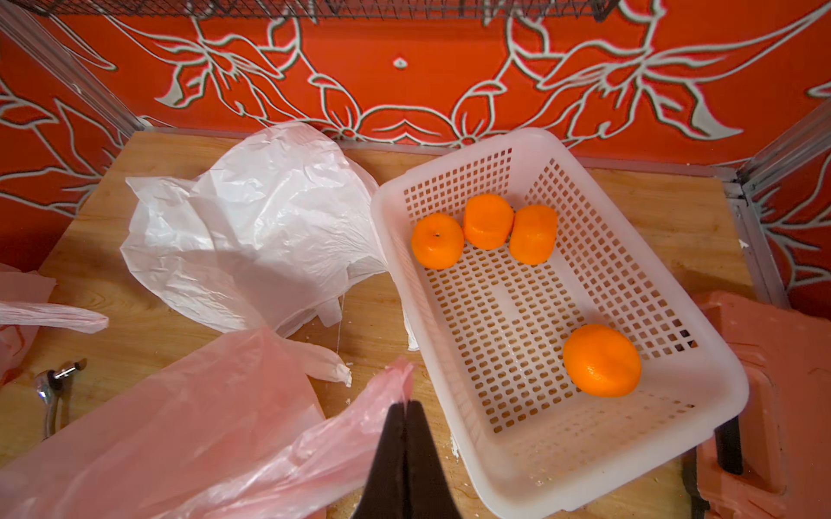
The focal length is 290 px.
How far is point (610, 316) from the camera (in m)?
0.370
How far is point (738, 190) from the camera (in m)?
0.464
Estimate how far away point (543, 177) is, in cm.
41.8
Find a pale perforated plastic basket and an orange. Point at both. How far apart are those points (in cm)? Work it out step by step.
Pale perforated plastic basket: pixel (552, 446), depth ≈ 30.1 cm
Orange: pixel (601, 359), depth ≈ 32.0 cm
Difference across the image ≈ 10.0 cm
Depth difference = 32.0 - 30.1 = 1.9 cm
Total distance = sqrt(difference across the image^2 + depth difference^2) = sqrt(10.0^2 + 1.9^2) = 10.2 cm
